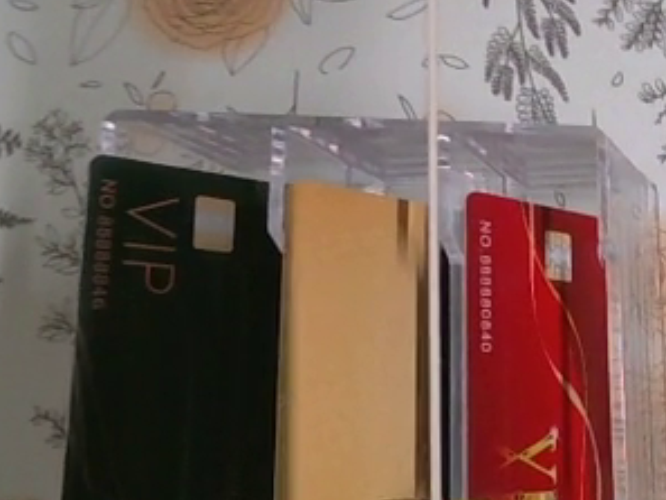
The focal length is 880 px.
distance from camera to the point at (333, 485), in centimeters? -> 17.0
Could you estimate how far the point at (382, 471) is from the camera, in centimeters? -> 17.5
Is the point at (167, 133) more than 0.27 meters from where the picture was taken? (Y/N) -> N
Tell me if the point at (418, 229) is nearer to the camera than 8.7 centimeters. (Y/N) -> N
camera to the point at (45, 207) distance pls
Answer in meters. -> 0.245
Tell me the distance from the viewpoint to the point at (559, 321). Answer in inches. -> 7.4
